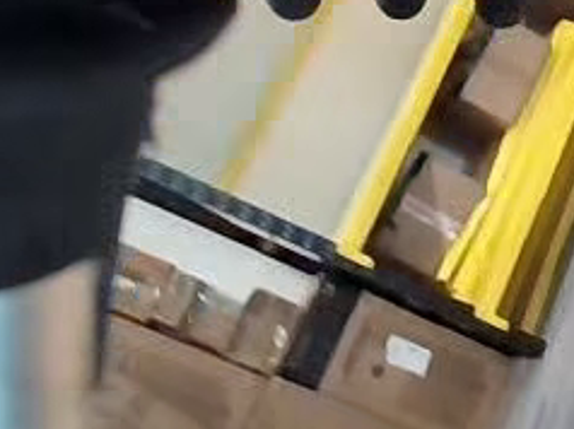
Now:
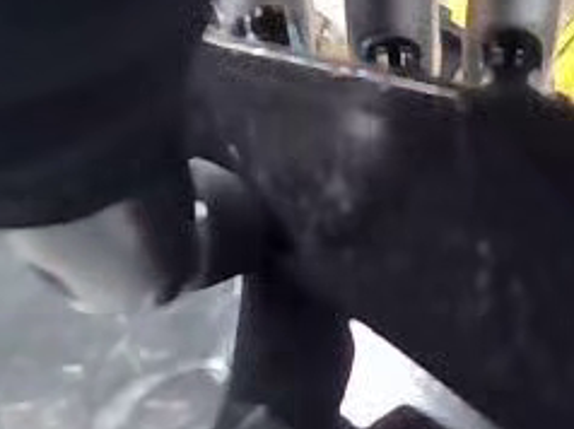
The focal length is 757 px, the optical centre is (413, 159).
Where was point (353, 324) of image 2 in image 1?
out of view
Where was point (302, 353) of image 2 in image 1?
out of view
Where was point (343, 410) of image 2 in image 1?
out of view
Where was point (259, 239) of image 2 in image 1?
out of view
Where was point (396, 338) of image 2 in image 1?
out of view
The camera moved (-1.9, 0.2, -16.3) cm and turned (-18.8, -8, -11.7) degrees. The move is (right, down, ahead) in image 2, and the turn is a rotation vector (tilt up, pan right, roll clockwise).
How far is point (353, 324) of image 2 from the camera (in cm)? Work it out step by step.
Match in image 1: out of view, so can't triangulate
Depth ≈ 11.6 cm
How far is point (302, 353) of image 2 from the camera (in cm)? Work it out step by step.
Match in image 1: out of view, so can't triangulate
Depth ≈ 11.9 cm
